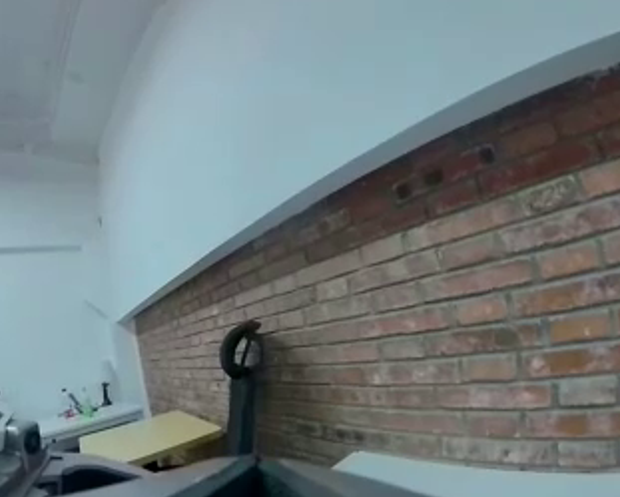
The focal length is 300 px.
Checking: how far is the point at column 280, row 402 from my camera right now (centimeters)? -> Approx. 91.3 cm.
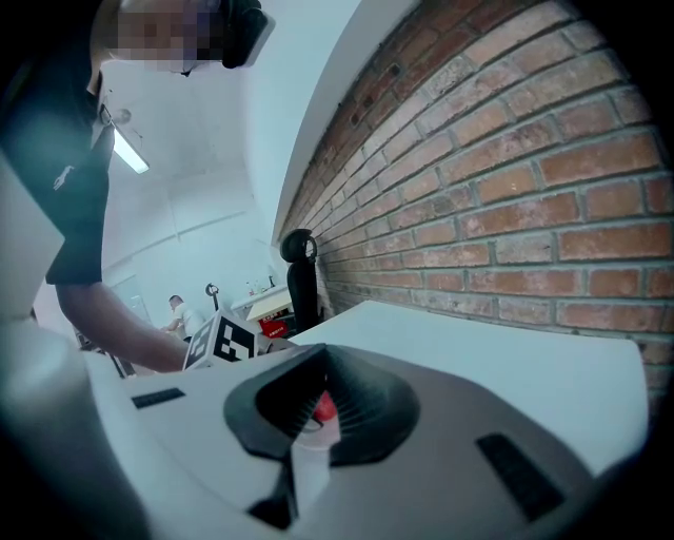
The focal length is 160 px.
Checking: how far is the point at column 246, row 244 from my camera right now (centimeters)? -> Approx. 224.5 cm.
